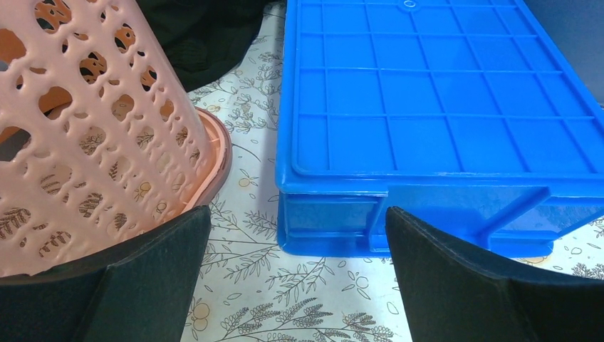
range to the blue crate seen at x=435, y=107 (centimeters) = 18.2
straight-line distance the blue crate seen at x=435, y=107 to the spot at pixel x=290, y=261 (centimeters) = 13.6
the spot at pixel x=290, y=261/the spot at pixel x=265, y=168 closer to camera = spot at pixel x=290, y=261
Euclidean distance the spot at pixel x=265, y=168 to the spot at pixel x=172, y=182 (centimeters) = 7.9
the spot at pixel x=338, y=22 depth (centimeters) = 22.8
the spot at pixel x=165, y=299 distance from viewpoint (centimeters) = 10.2
